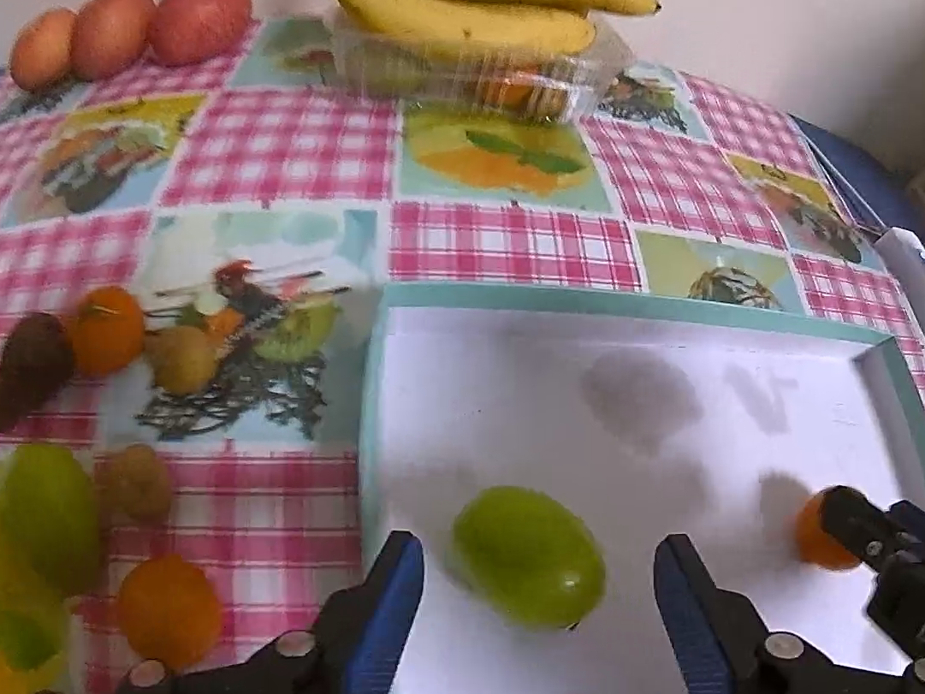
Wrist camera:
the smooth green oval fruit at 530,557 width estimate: 50 mm
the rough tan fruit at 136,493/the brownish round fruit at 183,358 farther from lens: the brownish round fruit
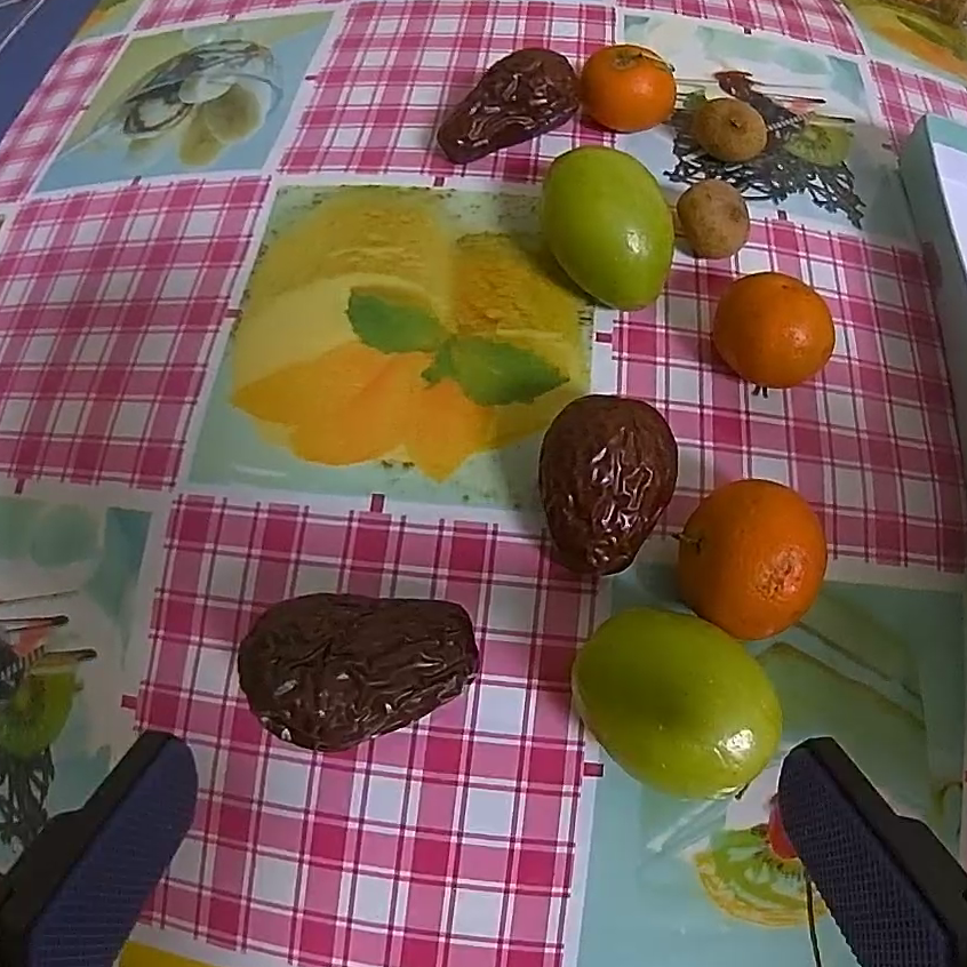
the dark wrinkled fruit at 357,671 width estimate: 35 mm
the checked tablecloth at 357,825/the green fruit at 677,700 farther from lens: the checked tablecloth
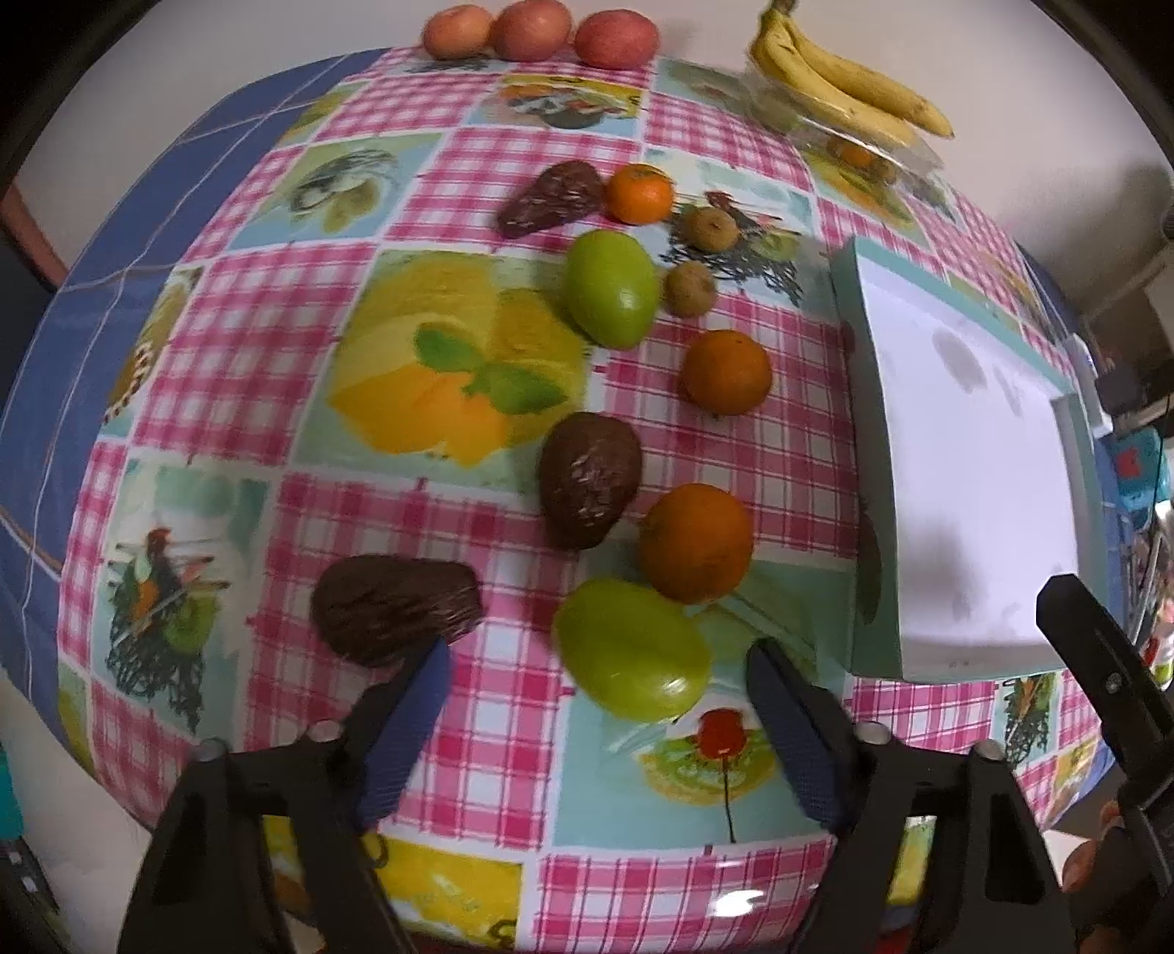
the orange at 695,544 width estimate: 37 mm
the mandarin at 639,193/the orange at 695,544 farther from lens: the mandarin
